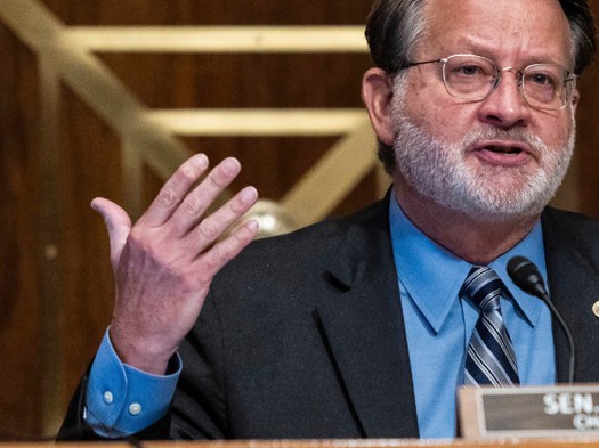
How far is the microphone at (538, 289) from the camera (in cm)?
390.9
